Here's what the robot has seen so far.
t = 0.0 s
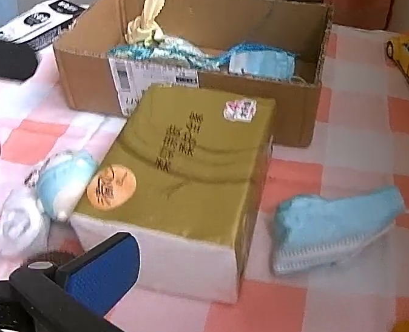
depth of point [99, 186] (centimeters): 25.5
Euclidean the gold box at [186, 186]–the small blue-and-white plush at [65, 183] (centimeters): 7.8
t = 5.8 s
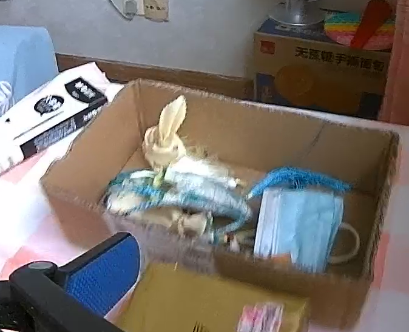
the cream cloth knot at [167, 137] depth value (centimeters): 36.0
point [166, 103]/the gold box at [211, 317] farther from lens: point [166, 103]
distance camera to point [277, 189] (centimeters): 32.4
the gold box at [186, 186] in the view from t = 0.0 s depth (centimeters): 25.1
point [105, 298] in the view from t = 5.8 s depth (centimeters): 11.9
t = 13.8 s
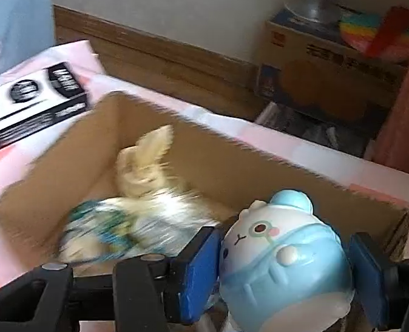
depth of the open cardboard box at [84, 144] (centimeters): 31.7
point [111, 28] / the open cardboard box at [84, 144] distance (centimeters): 127.7
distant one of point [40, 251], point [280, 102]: point [280, 102]
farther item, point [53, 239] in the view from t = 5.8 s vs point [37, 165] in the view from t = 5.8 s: point [37, 165] in the view from t = 5.8 s
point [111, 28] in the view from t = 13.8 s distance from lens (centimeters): 148.8
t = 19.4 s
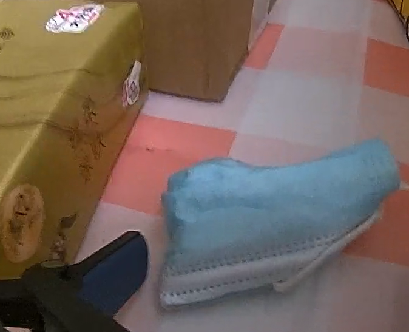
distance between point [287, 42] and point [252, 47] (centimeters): 2.4
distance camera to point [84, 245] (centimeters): 17.1
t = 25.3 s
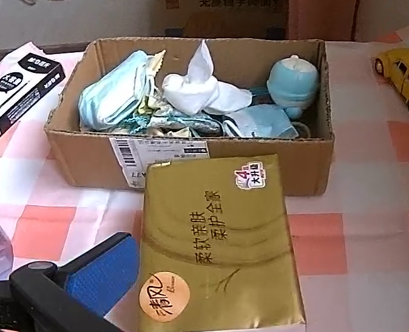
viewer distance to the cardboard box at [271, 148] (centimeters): 31.9
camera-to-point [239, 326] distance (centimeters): 23.3
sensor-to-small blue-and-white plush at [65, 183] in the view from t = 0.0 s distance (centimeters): 26.9
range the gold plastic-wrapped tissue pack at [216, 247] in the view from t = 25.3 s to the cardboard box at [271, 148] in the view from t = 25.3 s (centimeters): 9.0
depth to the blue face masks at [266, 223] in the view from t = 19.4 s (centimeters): 13.6
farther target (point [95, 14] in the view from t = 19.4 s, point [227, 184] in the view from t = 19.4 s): point [95, 14] in the view from t = 19.4 s
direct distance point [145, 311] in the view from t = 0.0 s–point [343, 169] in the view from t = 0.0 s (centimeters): 18.5
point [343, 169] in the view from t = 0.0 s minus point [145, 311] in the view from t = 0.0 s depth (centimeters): 7.8
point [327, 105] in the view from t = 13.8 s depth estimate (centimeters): 101.2
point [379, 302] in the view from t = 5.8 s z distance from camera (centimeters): 28.2
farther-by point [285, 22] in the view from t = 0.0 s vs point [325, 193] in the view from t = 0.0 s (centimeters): 9.9
